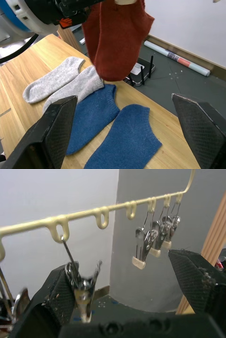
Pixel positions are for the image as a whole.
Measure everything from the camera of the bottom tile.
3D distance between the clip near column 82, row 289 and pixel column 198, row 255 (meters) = 0.076
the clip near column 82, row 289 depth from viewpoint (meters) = 0.090
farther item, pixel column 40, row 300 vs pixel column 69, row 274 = pixel column 69, row 274
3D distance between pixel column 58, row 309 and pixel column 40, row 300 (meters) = 0.011
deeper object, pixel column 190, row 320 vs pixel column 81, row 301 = pixel column 81, row 301
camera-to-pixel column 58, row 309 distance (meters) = 0.070
